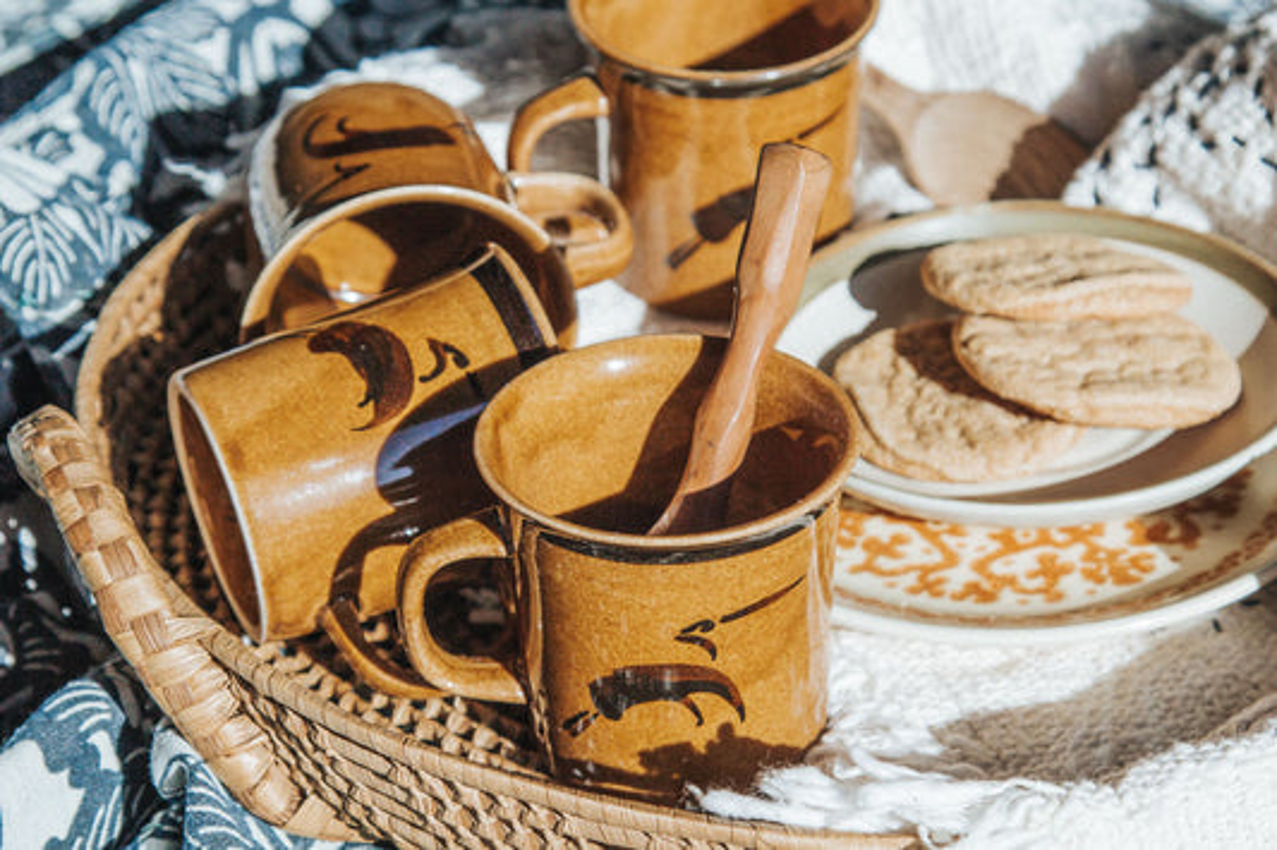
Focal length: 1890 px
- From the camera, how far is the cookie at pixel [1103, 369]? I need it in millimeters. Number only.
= 505
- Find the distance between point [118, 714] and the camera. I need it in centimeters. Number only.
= 52.2
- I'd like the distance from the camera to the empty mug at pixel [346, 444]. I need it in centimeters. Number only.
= 45.2
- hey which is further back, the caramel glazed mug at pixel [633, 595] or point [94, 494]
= point [94, 494]
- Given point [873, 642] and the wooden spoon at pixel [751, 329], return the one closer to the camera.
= wooden spoon at pixel [751, 329]
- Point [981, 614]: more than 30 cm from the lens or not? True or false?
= True
